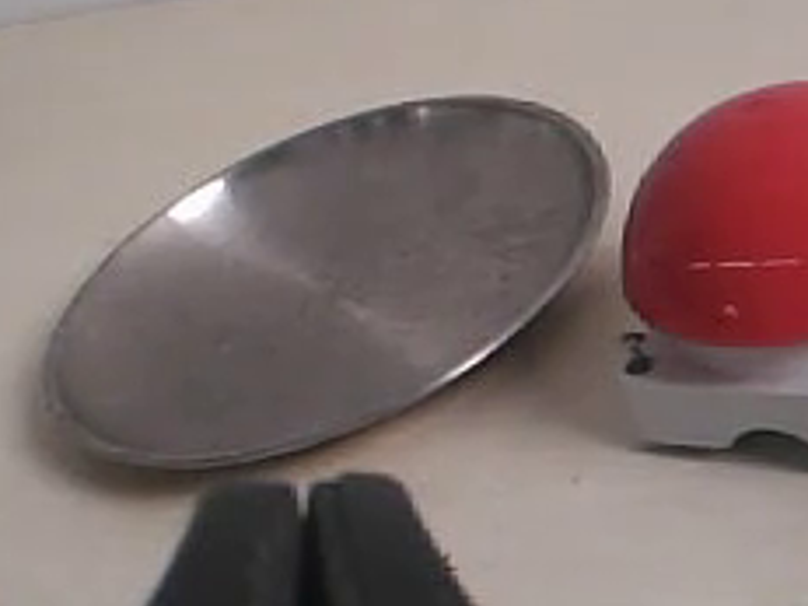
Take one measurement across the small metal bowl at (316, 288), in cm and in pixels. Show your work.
Real size ≈ 20.2 cm
Edges: (56, 419), (597, 148)
Size in pixels = √((597 − 56)² + (419 − 148)²) = 605 px
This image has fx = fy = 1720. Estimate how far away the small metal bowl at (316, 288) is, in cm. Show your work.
Distance = focal length × real size / size in pixels = 1720 × 20.2 / 605 = 57.4 cm
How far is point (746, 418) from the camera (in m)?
0.426
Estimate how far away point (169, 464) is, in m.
0.518
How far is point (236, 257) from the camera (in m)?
0.631
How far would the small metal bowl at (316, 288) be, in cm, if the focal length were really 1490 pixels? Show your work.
Distance = focal length × real size / size in pixels = 1490 × 20.2 / 605 = 49.7 cm
